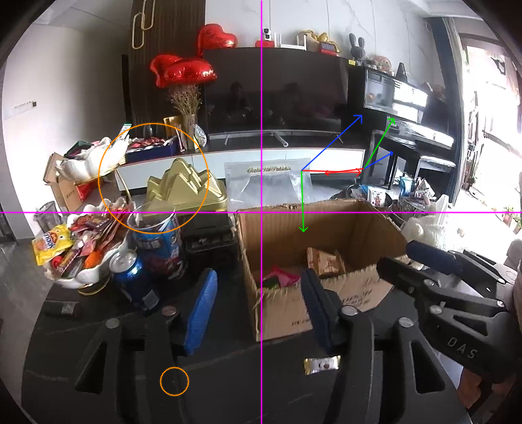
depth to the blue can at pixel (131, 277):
26.0 cm
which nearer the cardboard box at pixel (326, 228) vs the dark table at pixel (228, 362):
the dark table
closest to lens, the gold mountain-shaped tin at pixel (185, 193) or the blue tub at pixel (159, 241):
the blue tub
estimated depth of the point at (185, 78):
97.7 cm
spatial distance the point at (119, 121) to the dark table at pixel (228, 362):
380.8 cm
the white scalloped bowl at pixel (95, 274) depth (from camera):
25.9 cm
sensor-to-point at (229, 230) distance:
39.2 cm
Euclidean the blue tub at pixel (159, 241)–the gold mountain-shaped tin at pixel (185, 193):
14.3 cm
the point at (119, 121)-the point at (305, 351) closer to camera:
the point at (305, 351)
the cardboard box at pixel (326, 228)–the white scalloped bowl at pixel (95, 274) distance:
43.4 cm
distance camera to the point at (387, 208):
46.8 cm
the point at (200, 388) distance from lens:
20.8 cm
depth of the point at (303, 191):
49.6 cm
